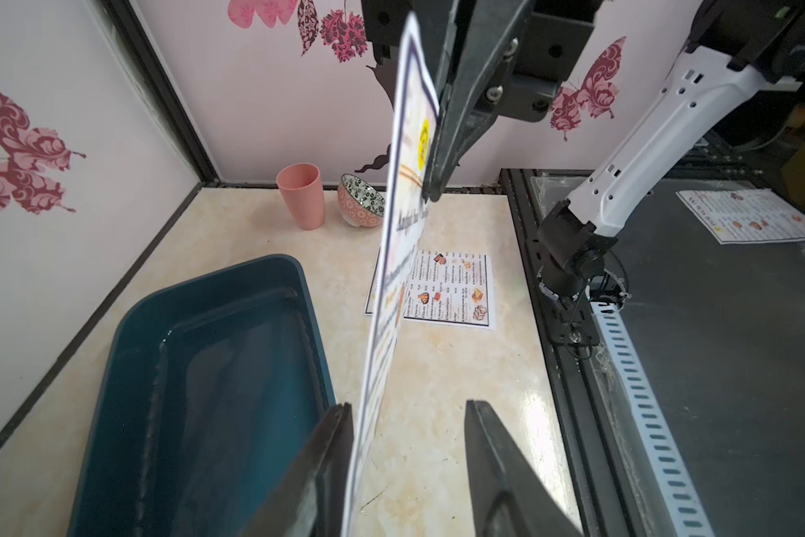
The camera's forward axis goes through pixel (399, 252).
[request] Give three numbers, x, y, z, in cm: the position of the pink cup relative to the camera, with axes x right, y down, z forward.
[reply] (-17.3, -9.6, 57.6)
